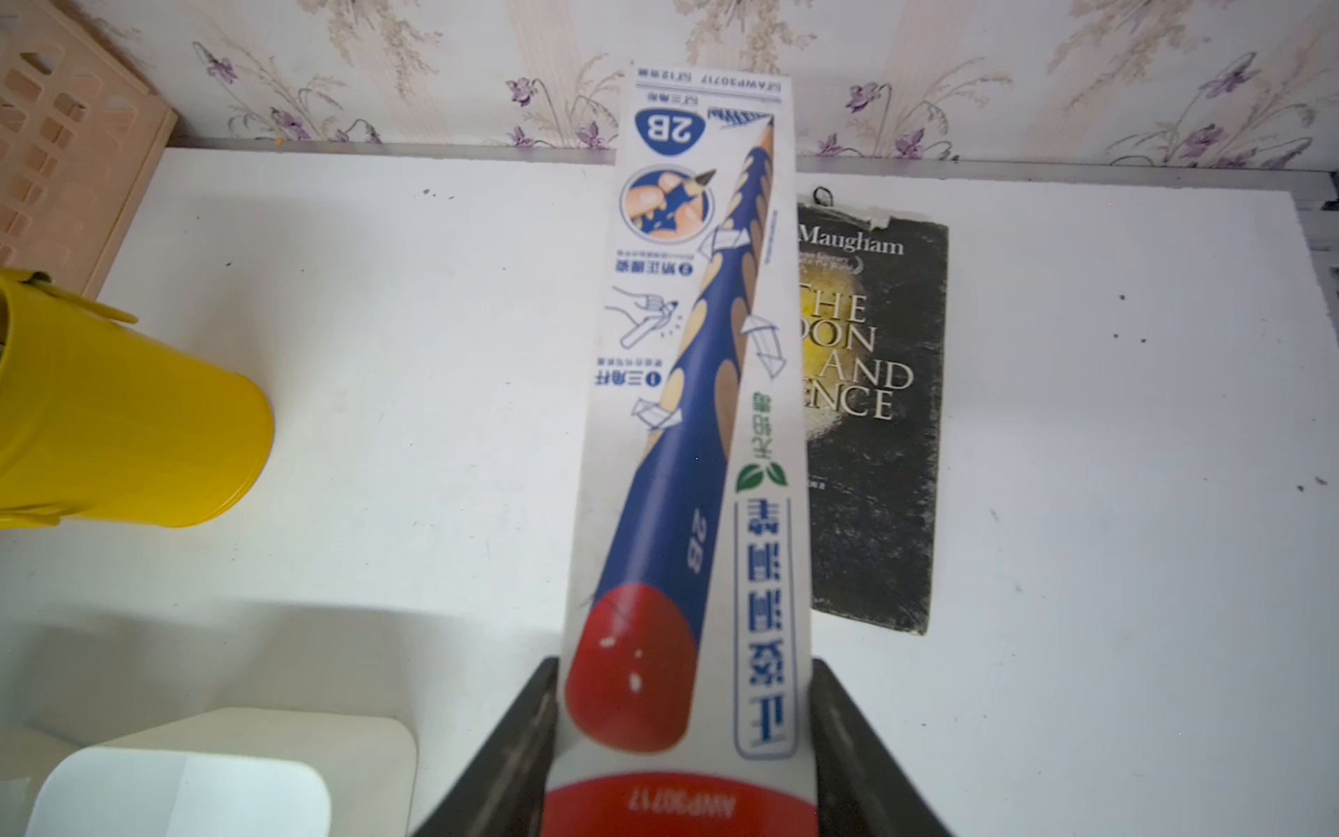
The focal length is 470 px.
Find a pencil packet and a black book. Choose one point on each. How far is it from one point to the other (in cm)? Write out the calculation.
Pencil packet: at (685, 748), depth ~ 7.7 cm
Black book: at (872, 271), depth ~ 27.5 cm
Offset in the image plane ~ 17.2 cm
Depth offset = 27.5 - 7.7 = 19.8 cm
Distance = sqrt(offset in the image plane**2 + depth offset**2) = sqrt(17.2**2 + 19.8**2) = 26.2 cm
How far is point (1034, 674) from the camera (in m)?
0.236
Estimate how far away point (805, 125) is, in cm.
33.7
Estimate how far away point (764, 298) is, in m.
0.112
